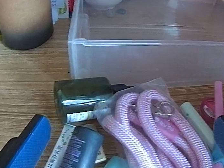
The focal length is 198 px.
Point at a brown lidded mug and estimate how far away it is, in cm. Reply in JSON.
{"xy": [20, 7], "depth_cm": 21.6}
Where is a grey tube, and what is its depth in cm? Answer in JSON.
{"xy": [74, 165], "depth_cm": 12.7}
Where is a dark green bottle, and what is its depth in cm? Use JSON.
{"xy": [80, 94], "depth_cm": 16.9}
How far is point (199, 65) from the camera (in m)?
0.22
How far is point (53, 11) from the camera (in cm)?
32.4
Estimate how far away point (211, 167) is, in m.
0.14
